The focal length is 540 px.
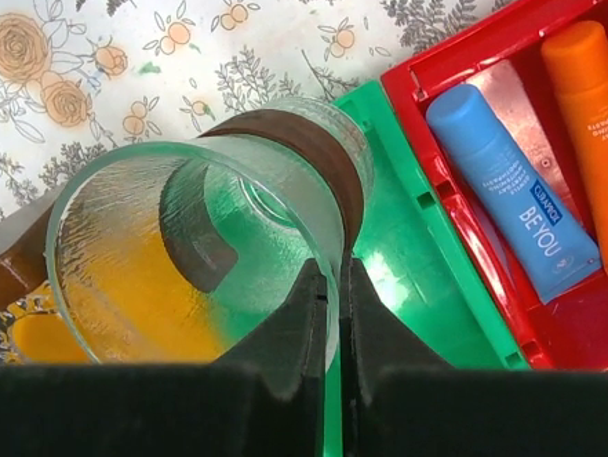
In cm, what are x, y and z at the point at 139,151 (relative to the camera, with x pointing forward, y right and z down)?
(13.5, -4.0, -1.9)

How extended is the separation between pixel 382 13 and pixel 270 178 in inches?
7.48

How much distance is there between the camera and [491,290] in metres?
0.25

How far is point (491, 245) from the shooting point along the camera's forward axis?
24.4cm

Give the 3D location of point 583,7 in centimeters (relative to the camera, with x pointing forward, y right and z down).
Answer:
(23.5, 12.9, -10.2)

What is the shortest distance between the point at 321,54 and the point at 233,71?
2.03 inches

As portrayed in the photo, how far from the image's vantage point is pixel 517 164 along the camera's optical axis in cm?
25.4

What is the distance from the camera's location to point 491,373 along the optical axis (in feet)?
0.11

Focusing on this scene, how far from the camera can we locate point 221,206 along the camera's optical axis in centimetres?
19.3

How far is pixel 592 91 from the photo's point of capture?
0.771ft

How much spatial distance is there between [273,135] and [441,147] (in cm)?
11.6

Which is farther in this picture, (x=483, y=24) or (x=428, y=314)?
(x=428, y=314)

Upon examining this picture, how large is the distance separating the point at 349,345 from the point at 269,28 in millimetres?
249

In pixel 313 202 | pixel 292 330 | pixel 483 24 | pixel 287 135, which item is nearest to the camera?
pixel 292 330

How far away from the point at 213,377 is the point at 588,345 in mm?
282

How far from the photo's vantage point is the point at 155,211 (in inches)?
6.95

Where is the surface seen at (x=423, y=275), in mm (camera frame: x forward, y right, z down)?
(328, 73, 28)

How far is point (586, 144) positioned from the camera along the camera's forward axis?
25.4cm

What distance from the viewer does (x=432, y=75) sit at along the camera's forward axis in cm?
25.7

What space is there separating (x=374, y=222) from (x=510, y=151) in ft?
0.32

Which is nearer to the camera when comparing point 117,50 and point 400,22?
point 400,22

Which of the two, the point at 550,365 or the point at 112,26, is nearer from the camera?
the point at 550,365

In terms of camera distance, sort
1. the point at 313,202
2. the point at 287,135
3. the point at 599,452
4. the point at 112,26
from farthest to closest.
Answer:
the point at 112,26 > the point at 287,135 > the point at 313,202 > the point at 599,452
